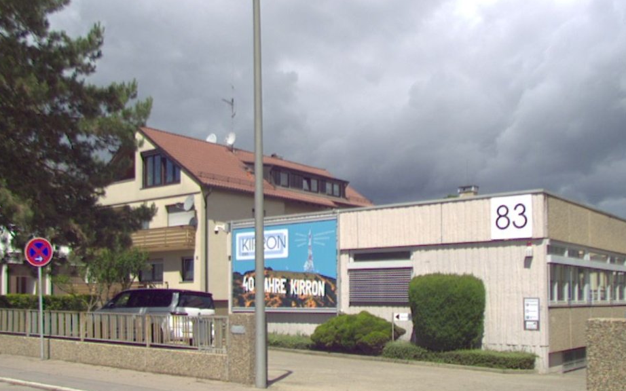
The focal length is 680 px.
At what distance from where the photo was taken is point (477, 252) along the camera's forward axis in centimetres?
2046

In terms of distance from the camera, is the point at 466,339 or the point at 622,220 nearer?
the point at 466,339

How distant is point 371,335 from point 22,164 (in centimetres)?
1177

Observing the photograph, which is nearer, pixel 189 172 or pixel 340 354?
pixel 340 354

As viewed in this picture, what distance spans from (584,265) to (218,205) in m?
17.8

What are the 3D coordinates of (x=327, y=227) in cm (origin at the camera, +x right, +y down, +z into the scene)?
(51, 111, 2375)

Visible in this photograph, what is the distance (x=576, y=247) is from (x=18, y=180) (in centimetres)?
1707

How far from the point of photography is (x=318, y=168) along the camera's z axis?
48721 mm

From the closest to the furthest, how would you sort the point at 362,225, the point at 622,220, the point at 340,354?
the point at 340,354 < the point at 362,225 < the point at 622,220

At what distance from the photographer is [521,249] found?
1965cm

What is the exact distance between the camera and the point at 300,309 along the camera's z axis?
24.0 meters

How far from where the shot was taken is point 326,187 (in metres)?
42.9

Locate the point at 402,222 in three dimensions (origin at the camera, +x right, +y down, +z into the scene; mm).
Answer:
(2905, 861, 22028)

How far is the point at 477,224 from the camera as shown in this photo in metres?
20.5

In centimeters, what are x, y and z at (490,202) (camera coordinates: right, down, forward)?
(523, 23, 2027)

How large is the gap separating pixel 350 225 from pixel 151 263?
615 inches

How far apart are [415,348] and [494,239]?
3.92 metres

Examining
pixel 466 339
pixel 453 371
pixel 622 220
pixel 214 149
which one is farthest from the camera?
pixel 214 149

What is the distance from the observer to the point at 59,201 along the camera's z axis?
64.1 ft

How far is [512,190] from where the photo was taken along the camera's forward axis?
19.9 metres

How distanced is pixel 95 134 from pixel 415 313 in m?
10.1

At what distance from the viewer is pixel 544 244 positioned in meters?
19.3

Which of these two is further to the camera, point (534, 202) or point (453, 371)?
point (534, 202)
